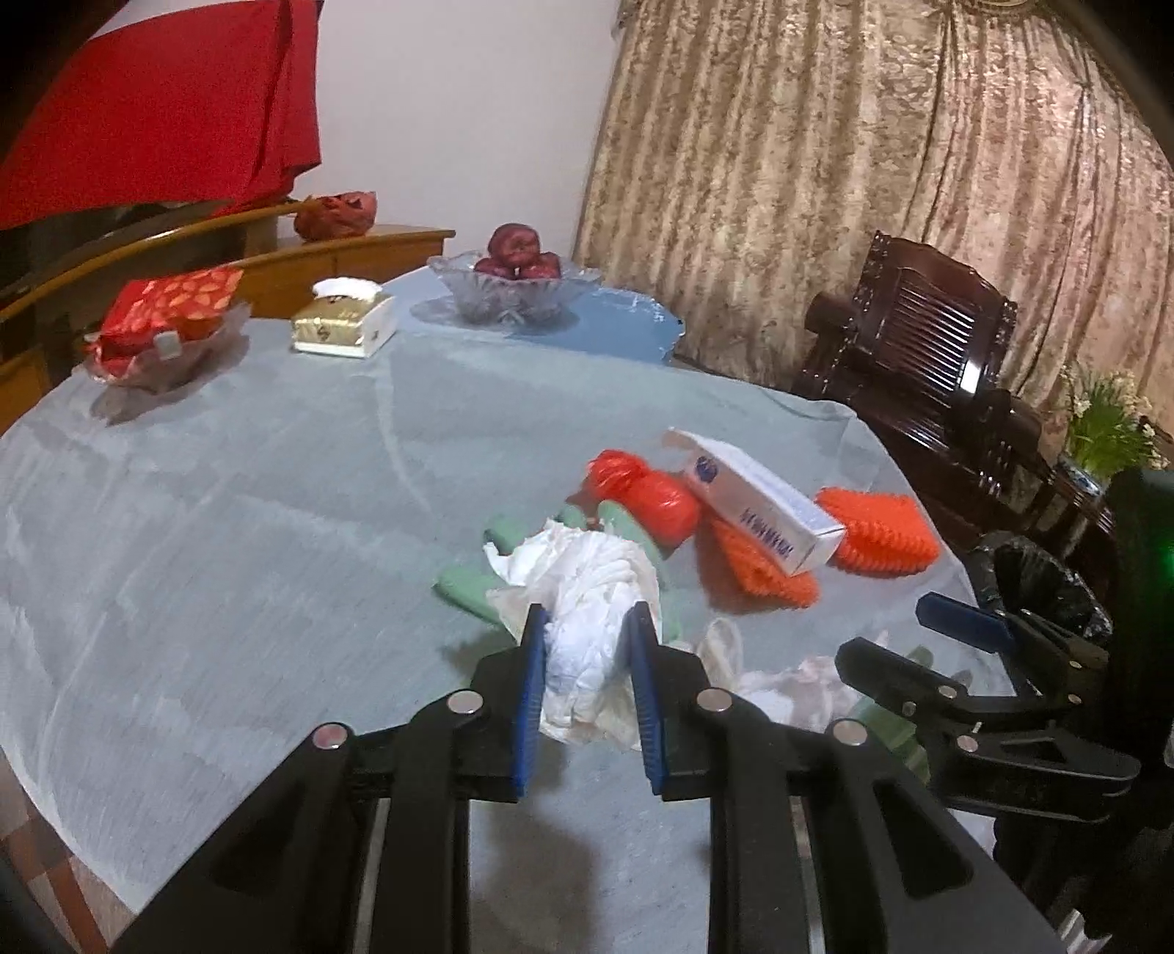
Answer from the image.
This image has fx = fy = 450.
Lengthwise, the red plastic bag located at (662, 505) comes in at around 0.077 metres.
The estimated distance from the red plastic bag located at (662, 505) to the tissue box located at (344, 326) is 0.417 metres.
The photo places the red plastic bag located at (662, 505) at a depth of 0.262 metres.
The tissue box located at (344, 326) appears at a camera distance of 0.433 metres.
